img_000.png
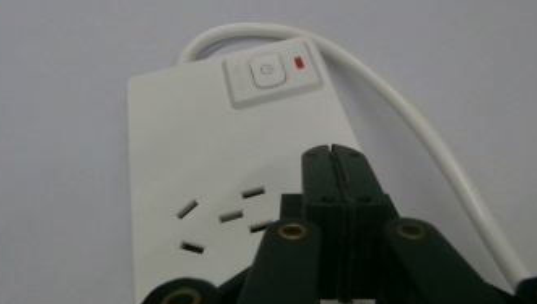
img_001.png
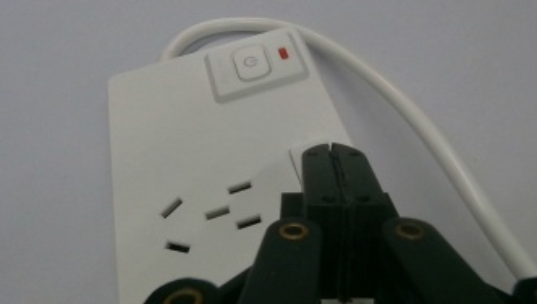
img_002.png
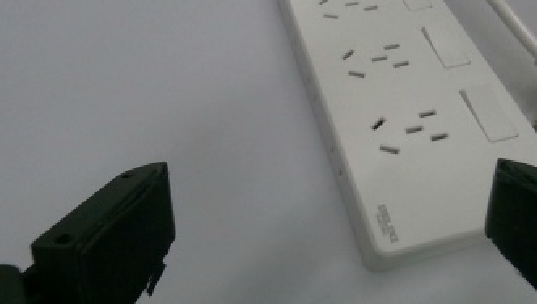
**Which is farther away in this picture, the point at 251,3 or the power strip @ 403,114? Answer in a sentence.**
It's the point at 251,3.

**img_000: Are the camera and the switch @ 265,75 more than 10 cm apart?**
Yes

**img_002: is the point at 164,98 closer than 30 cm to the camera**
Yes

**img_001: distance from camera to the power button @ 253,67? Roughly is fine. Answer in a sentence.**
That's 14 cm.

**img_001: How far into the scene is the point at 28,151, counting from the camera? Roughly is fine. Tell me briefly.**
17 cm, roughly.

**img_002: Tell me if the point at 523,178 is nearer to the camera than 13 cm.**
Yes

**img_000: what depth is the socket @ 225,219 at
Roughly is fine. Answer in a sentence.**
It's roughly 12 cm from the lens.

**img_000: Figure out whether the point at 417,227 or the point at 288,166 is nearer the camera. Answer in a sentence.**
The point at 417,227 is closer to the camera.

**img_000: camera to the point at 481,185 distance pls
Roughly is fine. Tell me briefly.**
Estimated at 14 cm.

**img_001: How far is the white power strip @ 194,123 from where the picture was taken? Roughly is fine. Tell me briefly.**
Depth: 14 cm.

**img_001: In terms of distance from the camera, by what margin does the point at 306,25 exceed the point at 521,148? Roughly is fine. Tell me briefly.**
Approximately 5 cm.

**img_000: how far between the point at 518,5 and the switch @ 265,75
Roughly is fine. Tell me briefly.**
About 16 cm, straight-line.

